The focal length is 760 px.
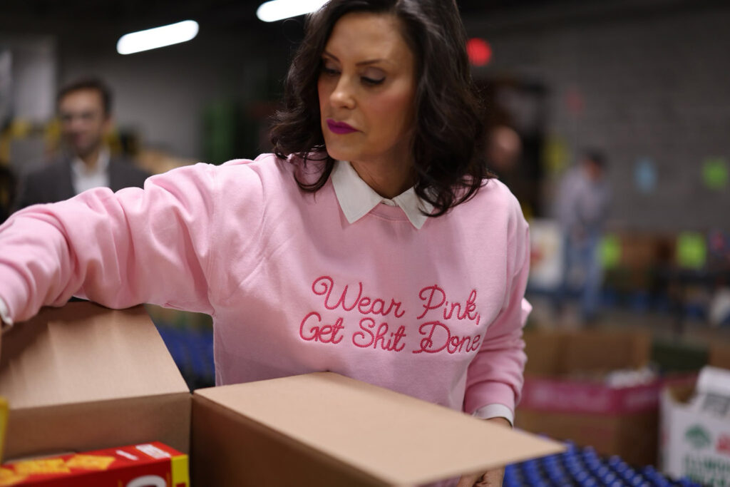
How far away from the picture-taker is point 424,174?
4.55 feet

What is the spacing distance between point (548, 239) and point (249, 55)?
7.77m

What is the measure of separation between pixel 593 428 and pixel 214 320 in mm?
2425

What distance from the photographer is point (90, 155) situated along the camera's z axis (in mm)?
3930

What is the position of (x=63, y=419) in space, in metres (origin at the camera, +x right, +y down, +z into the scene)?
(-0.41, 0.24, 1.03)

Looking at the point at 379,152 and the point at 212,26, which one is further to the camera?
the point at 212,26

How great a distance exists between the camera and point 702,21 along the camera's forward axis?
32.0ft

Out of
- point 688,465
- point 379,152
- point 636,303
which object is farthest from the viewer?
point 636,303

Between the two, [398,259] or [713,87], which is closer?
[398,259]

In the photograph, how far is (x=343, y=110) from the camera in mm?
1299

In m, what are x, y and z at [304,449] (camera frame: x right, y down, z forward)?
(-0.07, 0.25, 0.91)

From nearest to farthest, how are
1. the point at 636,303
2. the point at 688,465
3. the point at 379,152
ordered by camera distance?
1. the point at 379,152
2. the point at 688,465
3. the point at 636,303

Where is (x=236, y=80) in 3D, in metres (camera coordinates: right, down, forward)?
(-2.54, -3.20, 14.92)

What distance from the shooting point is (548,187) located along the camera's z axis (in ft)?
37.2

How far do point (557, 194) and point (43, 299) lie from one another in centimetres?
1070

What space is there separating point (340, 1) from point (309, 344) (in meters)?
0.59

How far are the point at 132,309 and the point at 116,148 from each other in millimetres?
11489

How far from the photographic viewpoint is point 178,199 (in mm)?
1292

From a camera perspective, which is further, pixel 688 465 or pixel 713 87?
pixel 713 87

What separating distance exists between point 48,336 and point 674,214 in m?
10.1

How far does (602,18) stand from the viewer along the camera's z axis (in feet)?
34.9

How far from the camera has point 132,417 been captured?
3.56 ft

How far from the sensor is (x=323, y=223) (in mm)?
1362
